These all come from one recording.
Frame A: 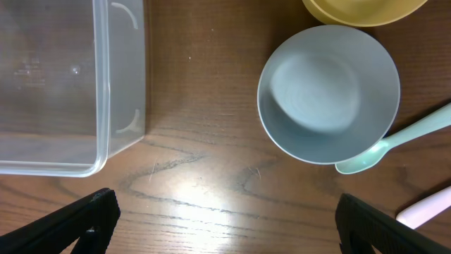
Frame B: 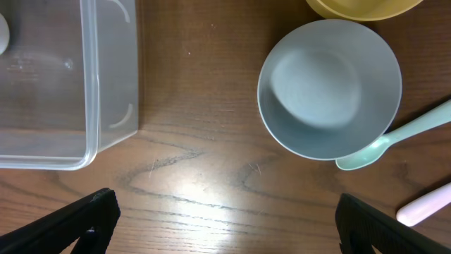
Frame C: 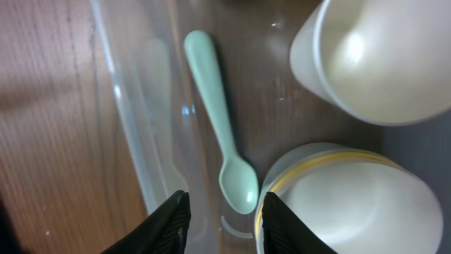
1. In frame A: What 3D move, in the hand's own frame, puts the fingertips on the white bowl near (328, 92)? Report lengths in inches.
4.3 inches to the right / 0.2 inches up / 6.4 inches forward.
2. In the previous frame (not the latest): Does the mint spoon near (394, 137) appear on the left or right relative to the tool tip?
Right.
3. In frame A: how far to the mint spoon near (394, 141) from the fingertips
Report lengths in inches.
8.9 inches.
